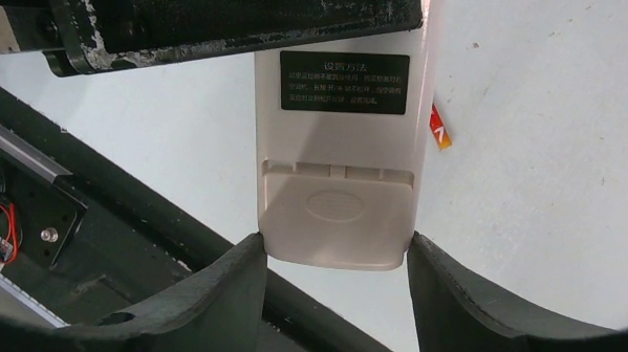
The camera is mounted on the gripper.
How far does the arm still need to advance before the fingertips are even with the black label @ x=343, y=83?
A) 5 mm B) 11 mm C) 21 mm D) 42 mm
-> C
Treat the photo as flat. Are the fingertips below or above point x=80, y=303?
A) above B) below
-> A
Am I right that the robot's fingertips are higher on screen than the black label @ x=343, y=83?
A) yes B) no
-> B
